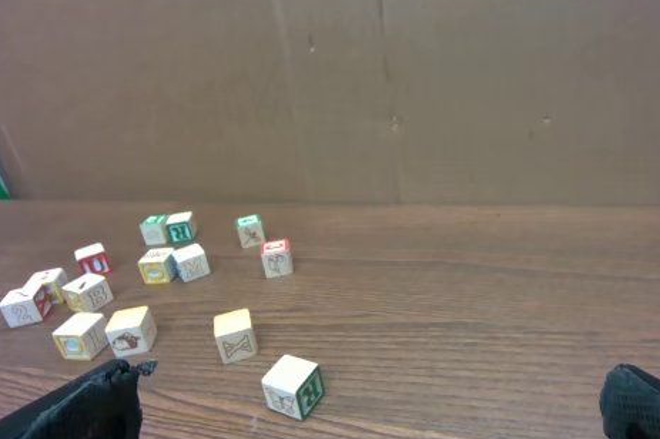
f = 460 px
Going by the image alone, is the pale wooden cube at (292, 381) on the right or the left of the plain cube at (131, 332)?
[A] left
[B] right
[B] right
gripper goes 3 inches forward, fingertips short of the pale wooden cube at (292, 381)?
[A] No
[B] Yes
[B] Yes
